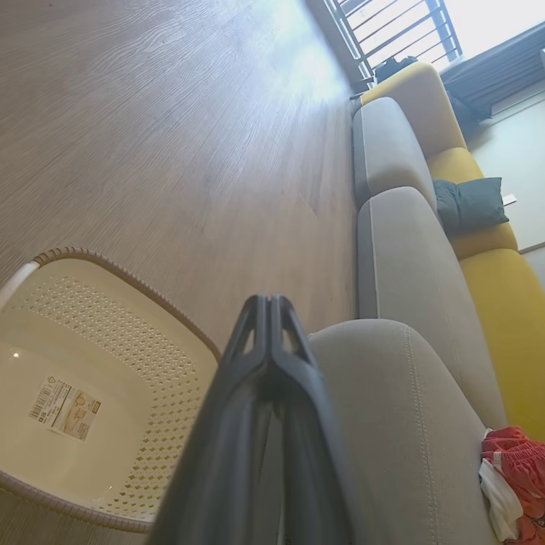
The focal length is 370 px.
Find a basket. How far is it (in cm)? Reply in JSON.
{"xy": [63, 403], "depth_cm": 45.9}
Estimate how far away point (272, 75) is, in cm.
161.9
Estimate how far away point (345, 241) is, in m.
1.604
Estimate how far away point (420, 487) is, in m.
0.492
